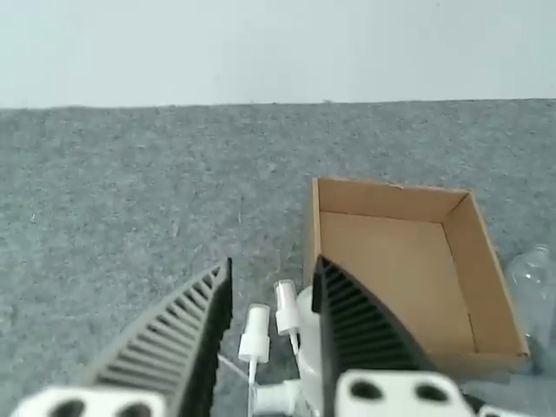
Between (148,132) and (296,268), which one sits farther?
(148,132)

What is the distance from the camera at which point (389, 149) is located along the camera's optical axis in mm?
483

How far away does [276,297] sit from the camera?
1.115 feet

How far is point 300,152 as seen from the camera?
0.460 meters

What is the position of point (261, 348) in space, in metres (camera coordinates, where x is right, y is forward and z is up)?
(-0.012, 0.292, -0.102)

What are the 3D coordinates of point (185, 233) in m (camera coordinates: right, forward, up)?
(-0.087, 0.372, -0.020)

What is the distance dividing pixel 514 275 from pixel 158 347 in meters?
0.399

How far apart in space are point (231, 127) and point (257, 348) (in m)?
0.277

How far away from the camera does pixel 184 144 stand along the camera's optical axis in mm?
446

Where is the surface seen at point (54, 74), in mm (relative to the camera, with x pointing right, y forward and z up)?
(-244, 430, 151)

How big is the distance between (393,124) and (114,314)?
399mm

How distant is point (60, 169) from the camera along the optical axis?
1.322ft

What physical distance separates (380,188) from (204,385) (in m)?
0.310

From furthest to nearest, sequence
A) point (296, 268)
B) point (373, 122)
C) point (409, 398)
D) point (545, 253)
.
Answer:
point (373, 122) → point (545, 253) → point (296, 268) → point (409, 398)

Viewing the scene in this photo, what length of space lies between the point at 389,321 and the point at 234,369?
9.14 inches

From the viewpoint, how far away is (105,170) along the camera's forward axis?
41.0cm

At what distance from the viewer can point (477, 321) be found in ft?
1.108

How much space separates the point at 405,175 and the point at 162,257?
0.287 meters

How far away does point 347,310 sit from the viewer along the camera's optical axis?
10.2 centimetres

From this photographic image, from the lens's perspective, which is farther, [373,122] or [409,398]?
[373,122]

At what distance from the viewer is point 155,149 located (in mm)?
436

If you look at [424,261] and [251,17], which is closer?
[424,261]

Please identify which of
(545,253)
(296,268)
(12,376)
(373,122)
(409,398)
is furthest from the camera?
(373,122)
